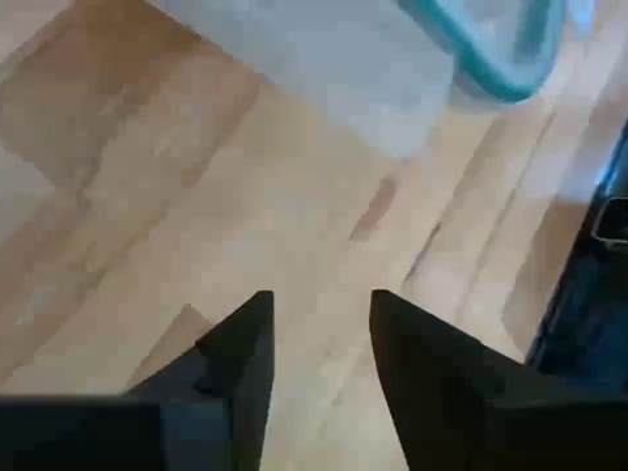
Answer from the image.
Q: the depth at the spot at pixel [109, 229]?
A: approximately 14.5 cm
Q: Please estimate how far the spot at pixel [288, 271] lies from the spot at pixel [109, 229].
A: approximately 8.4 cm
Q: Does the camera see the spot at pixel [499, 365] at a greater distance than the spot at pixel [162, 149]?
A: no
Q: The spot at pixel [90, 38] closer than 7 cm to the lens?
A: no
Q: Along the optical axis, what's the offset from the spot at pixel [29, 157] to the spot at pixel [288, 271]?
A: approximately 7.2 cm
Q: What's the distance from my viewpoint to the spot at pixel [147, 310]?
A: approximately 15.3 cm
